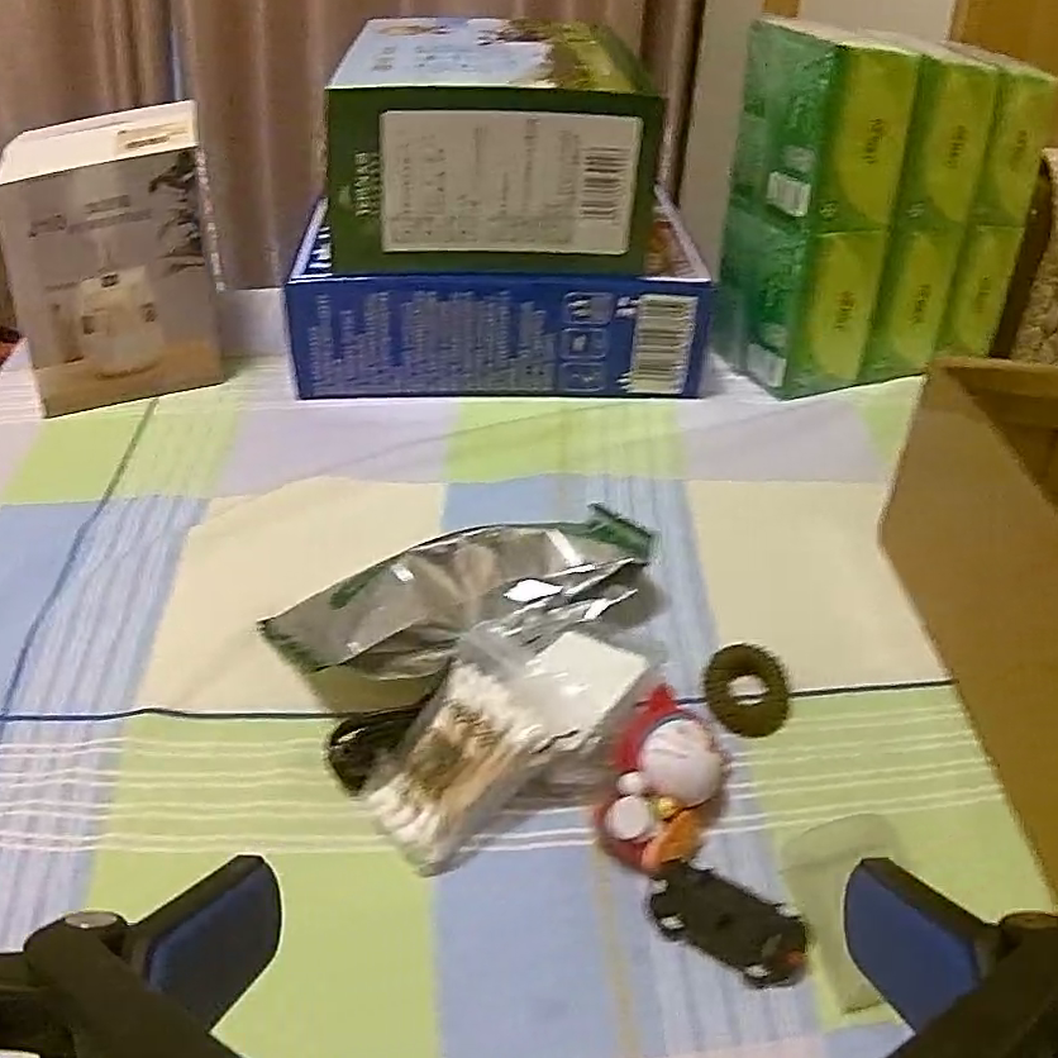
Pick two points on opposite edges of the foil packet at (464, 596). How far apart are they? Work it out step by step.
Actual size: about 19.0 cm
Edge pixels: (289, 659), (650, 531)
Size in the image = sqrt((650 - 289)^2 + (659 - 531)^2) = 383 px
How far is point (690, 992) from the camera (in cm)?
34.5
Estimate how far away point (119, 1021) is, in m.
0.074
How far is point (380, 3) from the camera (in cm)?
123.2
